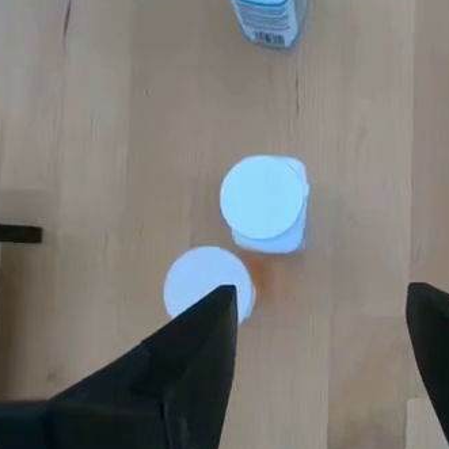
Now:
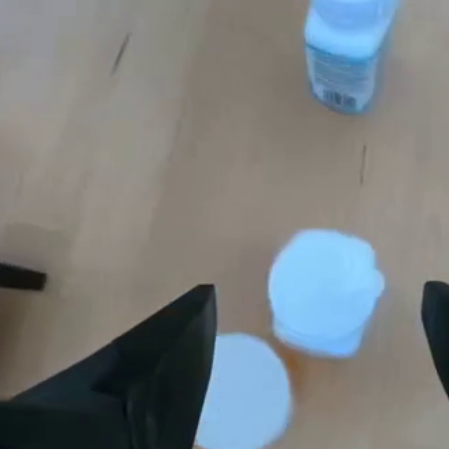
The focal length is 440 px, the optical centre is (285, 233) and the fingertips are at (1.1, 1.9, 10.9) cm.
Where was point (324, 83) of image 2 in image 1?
[253, 26]
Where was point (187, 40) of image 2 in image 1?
out of view
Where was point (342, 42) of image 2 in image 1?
out of view
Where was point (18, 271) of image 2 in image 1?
[18, 229]
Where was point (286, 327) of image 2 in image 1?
[242, 236]
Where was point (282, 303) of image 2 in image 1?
[232, 215]
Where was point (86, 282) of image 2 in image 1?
[76, 231]
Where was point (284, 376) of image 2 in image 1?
[244, 271]
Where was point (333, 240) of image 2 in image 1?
[266, 161]
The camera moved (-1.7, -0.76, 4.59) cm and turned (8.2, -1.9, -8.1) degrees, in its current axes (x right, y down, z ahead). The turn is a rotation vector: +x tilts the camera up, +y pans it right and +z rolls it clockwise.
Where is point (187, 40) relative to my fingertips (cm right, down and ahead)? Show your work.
Match in image 1: out of view, so can't triangulate
Estimated depth ≈ 28.1 cm
Right of the camera ≈ -6.3 cm
Down from the camera ≈ -12.5 cm
From the fingertips = (right, down, depth) − fingertips = (-6.3, -12.5, 28.1) − (1.1, 1.9, 10.9) = (-7.4, -14.4, 17.2) cm
Between the fingers? no
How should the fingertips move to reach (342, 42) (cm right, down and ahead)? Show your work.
Match in image 1: out of view, so can't triangulate
Estimated depth ≈ 19.9 cm
Right of the camera = (x − centre x) × depth / focal length = (342 − 285) × 19.9 / 440 = 2.6 cm
Down from the camera = (y − centre y) × depth / focal length = (42 − 233) × 19.9 / 440 = -8.6 cm
From the fingertips = (right, down, depth) − fingertips = (2.6, -8.6, 19.9) − (1.1, 1.9, 10.9) = (1.5, -10.5, 9.0) cm
Between the fingers? no
